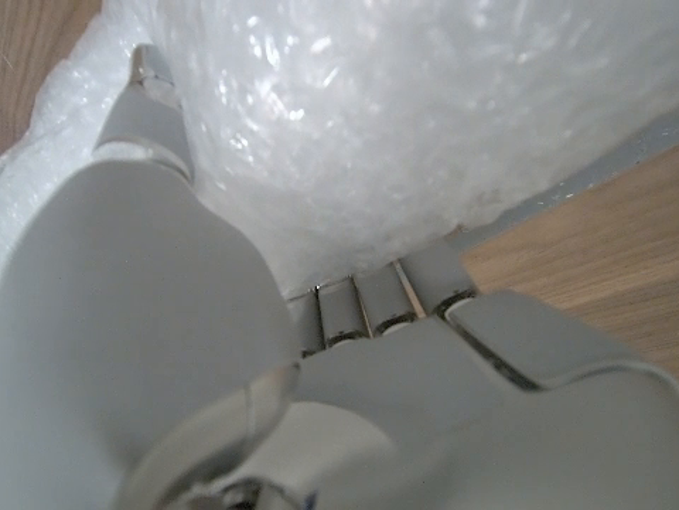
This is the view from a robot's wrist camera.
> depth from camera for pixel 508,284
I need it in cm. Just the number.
26.8
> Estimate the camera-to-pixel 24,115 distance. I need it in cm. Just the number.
24.1
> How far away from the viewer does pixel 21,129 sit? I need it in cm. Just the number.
25.0
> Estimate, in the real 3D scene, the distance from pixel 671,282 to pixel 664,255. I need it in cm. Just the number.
2.6
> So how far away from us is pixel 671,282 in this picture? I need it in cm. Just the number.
24.6
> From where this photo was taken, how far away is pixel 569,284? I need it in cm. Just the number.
26.0
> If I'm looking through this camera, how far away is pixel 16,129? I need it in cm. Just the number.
25.1
